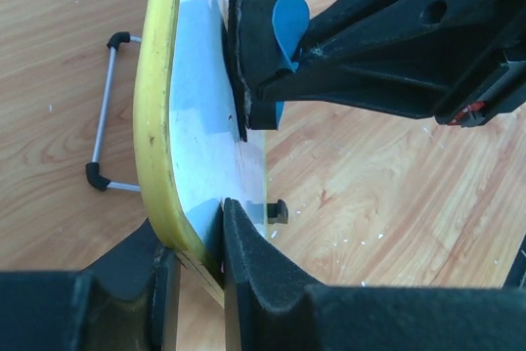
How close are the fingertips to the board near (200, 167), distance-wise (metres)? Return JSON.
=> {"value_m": 0.034}
